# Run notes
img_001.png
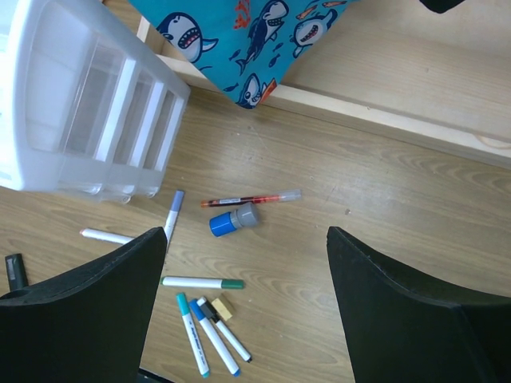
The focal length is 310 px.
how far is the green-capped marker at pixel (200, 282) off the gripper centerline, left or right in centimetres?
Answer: 7.5 cm left
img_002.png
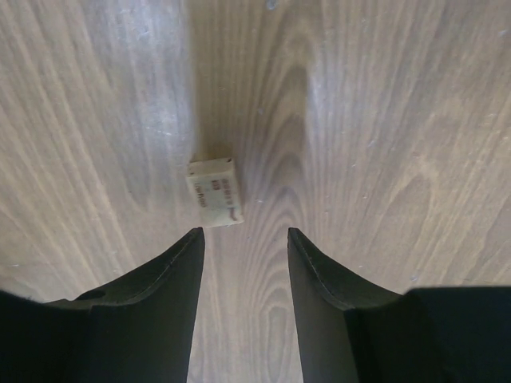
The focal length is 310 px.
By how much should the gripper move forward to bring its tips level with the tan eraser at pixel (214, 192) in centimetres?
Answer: about 1.3 cm
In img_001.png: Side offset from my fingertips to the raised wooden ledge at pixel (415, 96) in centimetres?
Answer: 21.7 cm right
